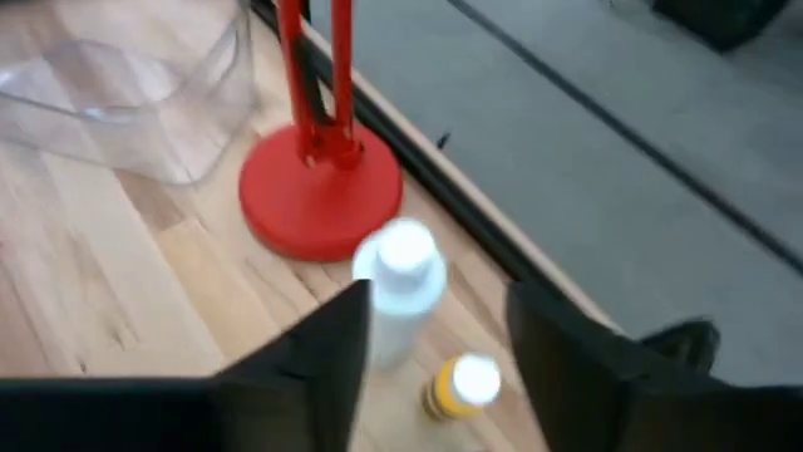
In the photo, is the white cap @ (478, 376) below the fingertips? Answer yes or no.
yes
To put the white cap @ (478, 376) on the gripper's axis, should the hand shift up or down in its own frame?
down
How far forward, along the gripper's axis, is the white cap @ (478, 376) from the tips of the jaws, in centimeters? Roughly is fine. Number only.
9
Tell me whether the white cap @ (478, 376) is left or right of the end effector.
right
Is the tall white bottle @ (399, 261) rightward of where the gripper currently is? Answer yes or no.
no
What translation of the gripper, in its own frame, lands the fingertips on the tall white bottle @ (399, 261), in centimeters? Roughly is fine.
1 to the left; 3 down; 8 forward
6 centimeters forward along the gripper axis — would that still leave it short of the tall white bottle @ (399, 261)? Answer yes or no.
yes
